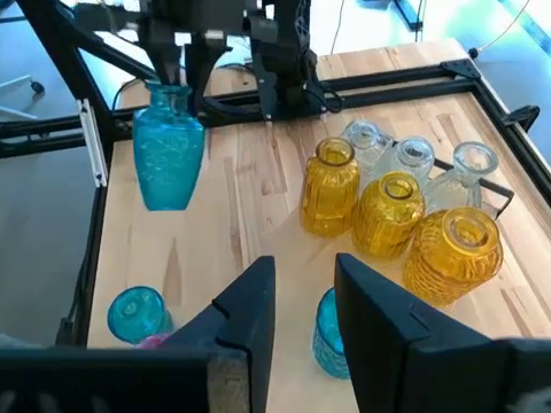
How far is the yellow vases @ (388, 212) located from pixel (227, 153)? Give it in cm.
42 centimeters
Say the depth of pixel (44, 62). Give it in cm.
Approximately 236 centimeters.
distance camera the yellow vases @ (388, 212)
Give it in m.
The yellow vases @ (388, 212) sits about 0.34 meters away.
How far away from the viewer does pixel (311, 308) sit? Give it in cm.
The camera is 38 centimeters from pixel (311, 308).
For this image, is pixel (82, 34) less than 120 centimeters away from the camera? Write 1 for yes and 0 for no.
1
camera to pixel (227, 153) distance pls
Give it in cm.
Roughly 70 centimeters from the viewpoint.
